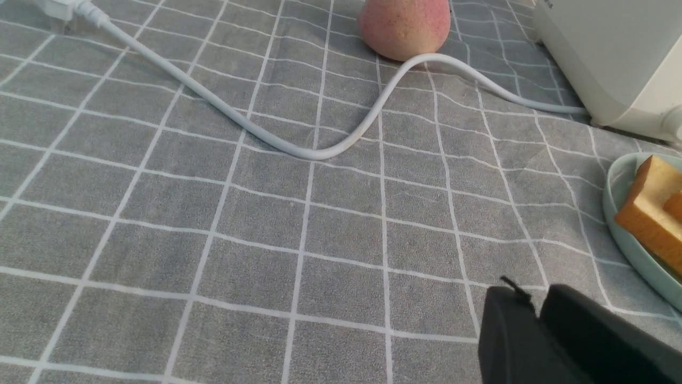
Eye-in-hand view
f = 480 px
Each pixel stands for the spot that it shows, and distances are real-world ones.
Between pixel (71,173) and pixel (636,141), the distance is 17.3 inches.
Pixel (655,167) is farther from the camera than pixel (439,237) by 2.5 inches.
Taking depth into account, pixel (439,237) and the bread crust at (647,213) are 5.4 inches apart.
